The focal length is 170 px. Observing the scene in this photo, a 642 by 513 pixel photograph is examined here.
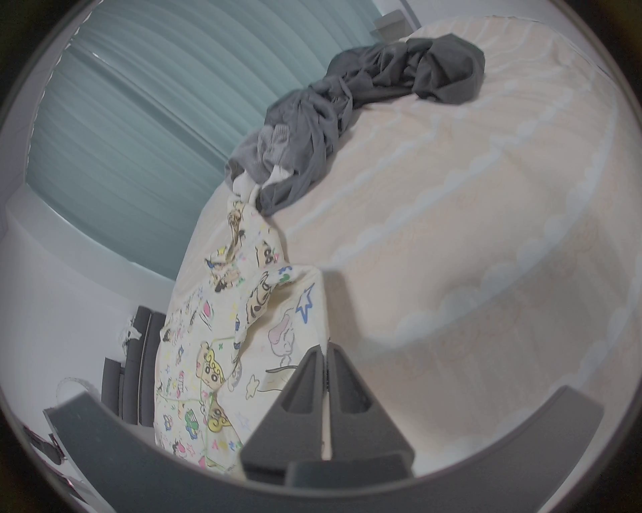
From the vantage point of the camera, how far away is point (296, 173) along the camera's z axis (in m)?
0.244

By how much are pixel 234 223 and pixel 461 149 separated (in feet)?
1.084

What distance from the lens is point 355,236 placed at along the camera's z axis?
14.7 cm

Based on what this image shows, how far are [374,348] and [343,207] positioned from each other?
13.3 centimetres

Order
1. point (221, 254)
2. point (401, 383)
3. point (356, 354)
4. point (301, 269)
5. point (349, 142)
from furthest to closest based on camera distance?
1. point (221, 254)
2. point (349, 142)
3. point (301, 269)
4. point (356, 354)
5. point (401, 383)

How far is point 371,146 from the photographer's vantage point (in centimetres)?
19.5

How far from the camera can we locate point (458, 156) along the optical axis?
0.112 meters

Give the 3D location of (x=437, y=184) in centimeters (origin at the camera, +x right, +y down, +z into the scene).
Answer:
(9.4, -5.9, 11.8)

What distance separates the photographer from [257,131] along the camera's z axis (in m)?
0.272

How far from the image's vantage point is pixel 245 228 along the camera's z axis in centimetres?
26.0

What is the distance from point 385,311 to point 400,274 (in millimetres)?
26

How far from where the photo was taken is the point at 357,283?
12.5cm

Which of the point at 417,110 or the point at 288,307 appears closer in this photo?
the point at 288,307

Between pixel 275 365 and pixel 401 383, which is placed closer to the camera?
pixel 401 383

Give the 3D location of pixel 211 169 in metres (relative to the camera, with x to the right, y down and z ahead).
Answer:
(-0.869, -0.694, 1.140)

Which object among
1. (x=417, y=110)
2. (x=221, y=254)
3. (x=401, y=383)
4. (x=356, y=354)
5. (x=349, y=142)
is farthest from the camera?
(x=221, y=254)

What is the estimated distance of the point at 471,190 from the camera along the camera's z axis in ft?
0.319

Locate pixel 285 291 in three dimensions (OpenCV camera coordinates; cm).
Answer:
(-3.0, 2.9, 14.0)

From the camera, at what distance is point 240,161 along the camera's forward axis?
0.248 meters

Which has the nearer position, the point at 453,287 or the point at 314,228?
the point at 453,287

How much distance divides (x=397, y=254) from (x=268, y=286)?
4.01 inches

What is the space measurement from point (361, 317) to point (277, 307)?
71 millimetres

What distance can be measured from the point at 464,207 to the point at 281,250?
178mm
